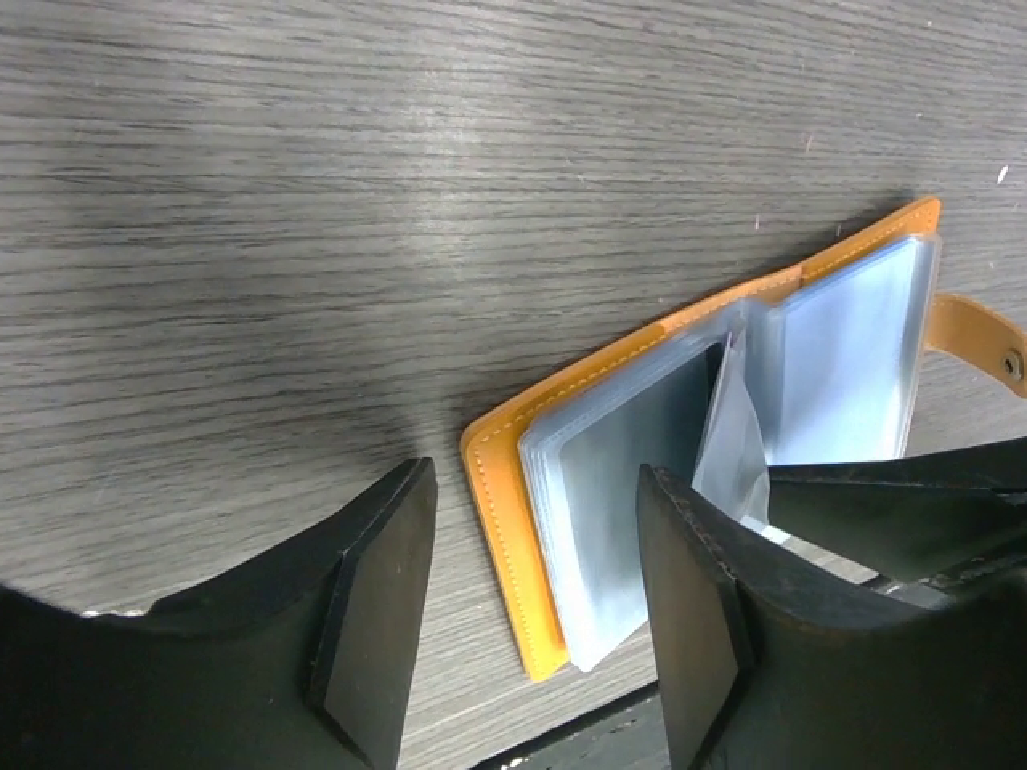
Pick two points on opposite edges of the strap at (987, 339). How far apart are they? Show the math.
True size ≈ 2.0 cm
Edge pixels: (974, 366), (1000, 315)
Size in pixels = √((1000 − 974)² + (366 − 315)²) = 57 px
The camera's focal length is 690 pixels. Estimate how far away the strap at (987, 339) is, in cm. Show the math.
Depth = focal length × true size / size in pixels = 690 × 2.0 / 57 = 24.2 cm
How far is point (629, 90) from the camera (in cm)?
13.7
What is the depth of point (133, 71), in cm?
9.4
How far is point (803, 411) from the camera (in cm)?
20.1
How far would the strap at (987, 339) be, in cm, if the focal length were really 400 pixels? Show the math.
Depth = focal length × true size / size in pixels = 400 × 2.0 / 57 = 14.0 cm
